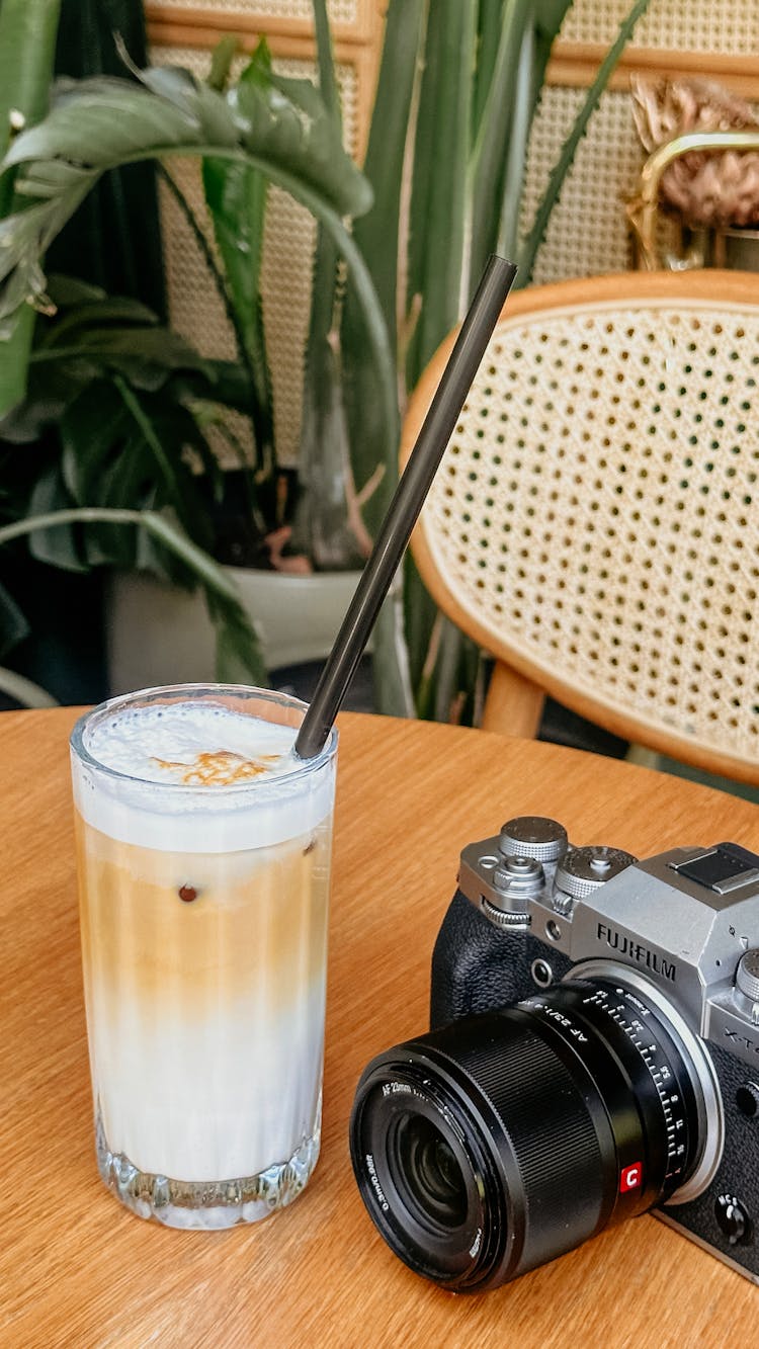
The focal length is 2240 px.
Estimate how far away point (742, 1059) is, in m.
0.606
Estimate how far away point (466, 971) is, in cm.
66.9
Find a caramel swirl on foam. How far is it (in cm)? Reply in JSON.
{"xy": [218, 768], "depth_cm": 59.2}
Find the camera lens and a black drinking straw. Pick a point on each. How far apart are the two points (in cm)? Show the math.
Camera lens: pixel (531, 1128), depth ≈ 58.6 cm
Black drinking straw: pixel (405, 505), depth ≈ 57.4 cm
Gap across the image ≈ 16.6 cm
Depth gap = 58.6 - 57.4 = 1.2 cm
Distance = √(gap across the image² + depth gap²) = √(16.6² + 1.2²) = 16.6 cm
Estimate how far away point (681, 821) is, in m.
0.837
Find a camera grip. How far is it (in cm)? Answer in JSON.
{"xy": [476, 964], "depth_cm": 67.0}
